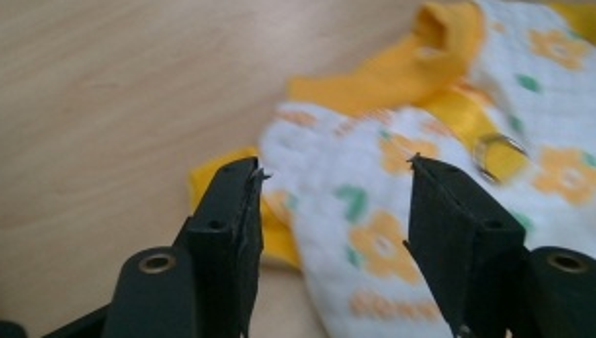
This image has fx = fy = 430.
distance from point (x=282, y=278) to point (x=79, y=295) (mm): 85
point (x=145, y=139) to point (x=325, y=118) dist (mm): 97
sensor-to-point (x=79, y=295) distance (mm): 176
point (x=342, y=270) z-depth (mm): 151
